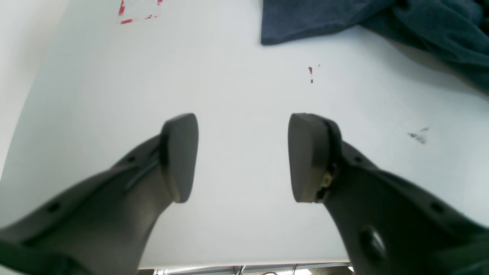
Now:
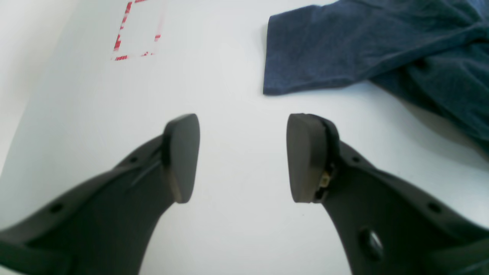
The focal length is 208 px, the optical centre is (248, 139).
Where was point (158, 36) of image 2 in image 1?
[160, 0]
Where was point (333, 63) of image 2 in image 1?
[325, 11]
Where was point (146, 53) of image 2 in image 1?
[149, 16]
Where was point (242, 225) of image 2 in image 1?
[243, 153]
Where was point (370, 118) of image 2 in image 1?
[359, 57]
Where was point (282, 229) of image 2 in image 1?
[279, 153]
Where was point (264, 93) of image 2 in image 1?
[262, 43]
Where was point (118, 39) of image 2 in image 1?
[122, 5]
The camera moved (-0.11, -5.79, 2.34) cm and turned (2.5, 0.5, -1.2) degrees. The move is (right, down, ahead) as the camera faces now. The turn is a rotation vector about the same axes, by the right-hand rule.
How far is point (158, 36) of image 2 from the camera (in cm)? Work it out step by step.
Match in image 1: (160, 0)
Lens distortion: small
Corrected for the turn = (160, 0) rotated by (-2.5, -0.5, 1.2) degrees = (163, 11)
Shift in y = 11 − 36 = -25 px
Pixels from centre = 11 − 139 = -128 px
Depth = (focal length × move down − pixels from centre × move ahead) ÷ shift = (208 × (-5.79) − (-128) × 2.34) ÷ (-25) = (-1204.32 − (-299.52)) ÷ (-25) = -904.8 ÷ (-25) = 36.2 cm
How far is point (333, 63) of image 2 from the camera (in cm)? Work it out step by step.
Match in image 1: (325, 11)
Lens distortion: small
Corrected for the turn = (325, 11) rotated by (-2.5, -0.5, 1.2) degrees = (324, 25)
Shift in y = 25 − 63 = -38 px
Pixels from centre = 25 − 139 = -114 px
Depth = (focal length × move down − pixels from centre × move ahead) ÷ shift = (208 × (-5.79) − (-114) × 2.34) ÷ (-38) = (-1204.32 − (-266.76)) ÷ (-38) = -937.56 ÷ (-38) = 24.7 cm
